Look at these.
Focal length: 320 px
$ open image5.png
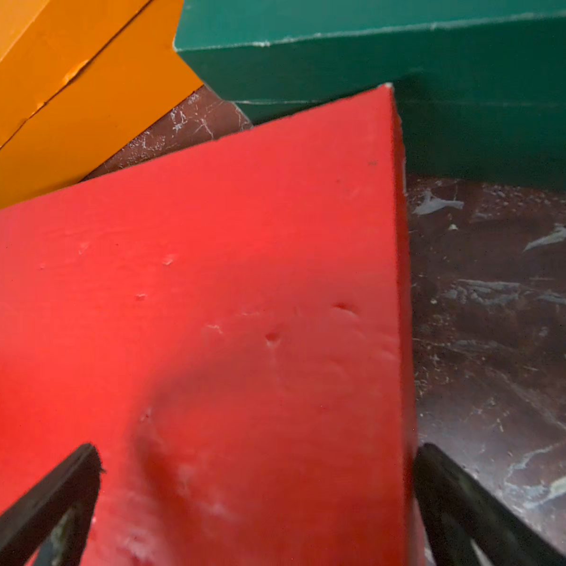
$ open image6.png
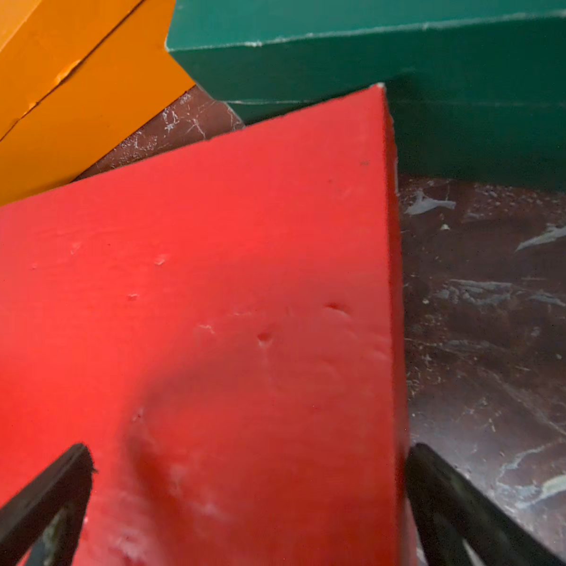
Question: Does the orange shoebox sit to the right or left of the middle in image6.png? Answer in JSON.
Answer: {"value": "left"}

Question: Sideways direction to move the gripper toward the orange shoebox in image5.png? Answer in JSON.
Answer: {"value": "left"}

